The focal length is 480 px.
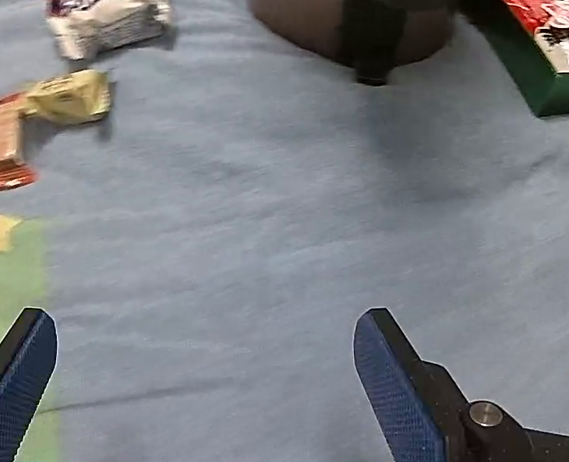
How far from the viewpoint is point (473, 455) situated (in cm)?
7.5

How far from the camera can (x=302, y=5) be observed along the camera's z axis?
0.248m

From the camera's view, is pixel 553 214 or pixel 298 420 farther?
pixel 553 214

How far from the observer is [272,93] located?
9.65 inches

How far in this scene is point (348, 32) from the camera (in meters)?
0.245

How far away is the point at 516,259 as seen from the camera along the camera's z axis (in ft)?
0.679

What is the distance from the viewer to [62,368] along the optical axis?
7.18 inches

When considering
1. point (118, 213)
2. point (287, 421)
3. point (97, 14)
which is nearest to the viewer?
point (287, 421)

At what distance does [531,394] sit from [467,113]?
148 millimetres

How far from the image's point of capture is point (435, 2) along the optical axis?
0.528ft

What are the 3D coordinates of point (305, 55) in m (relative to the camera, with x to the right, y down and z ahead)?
(0.014, -0.099, 0.261)

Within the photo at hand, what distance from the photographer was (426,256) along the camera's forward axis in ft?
0.680

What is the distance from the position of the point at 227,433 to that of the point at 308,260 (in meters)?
0.079

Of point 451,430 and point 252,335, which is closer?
point 451,430

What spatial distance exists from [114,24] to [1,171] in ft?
0.346

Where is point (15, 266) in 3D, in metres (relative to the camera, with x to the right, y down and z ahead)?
(-0.126, 0.019, 0.200)

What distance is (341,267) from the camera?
205 mm

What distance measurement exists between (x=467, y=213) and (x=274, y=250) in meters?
0.094

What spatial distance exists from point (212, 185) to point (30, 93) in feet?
0.360

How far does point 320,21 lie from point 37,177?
176mm

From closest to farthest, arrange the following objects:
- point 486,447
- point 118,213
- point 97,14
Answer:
point 486,447 → point 118,213 → point 97,14

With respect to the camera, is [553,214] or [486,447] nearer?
[486,447]

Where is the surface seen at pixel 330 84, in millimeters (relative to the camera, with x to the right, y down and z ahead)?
(26, -78, 249)
